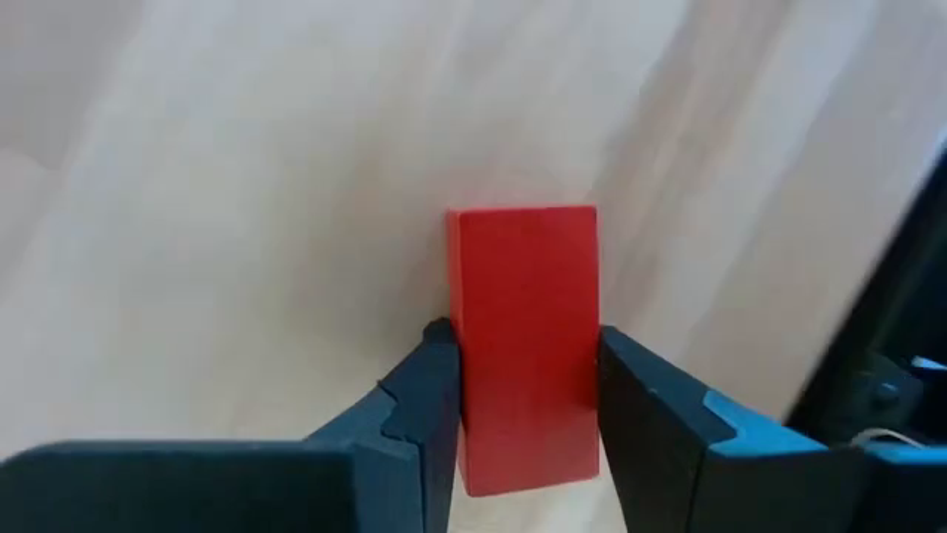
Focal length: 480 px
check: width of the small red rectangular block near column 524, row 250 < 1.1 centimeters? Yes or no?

No

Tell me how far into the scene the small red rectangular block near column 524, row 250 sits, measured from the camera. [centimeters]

9.2 centimeters

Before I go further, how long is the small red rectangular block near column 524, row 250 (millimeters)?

56 millimeters

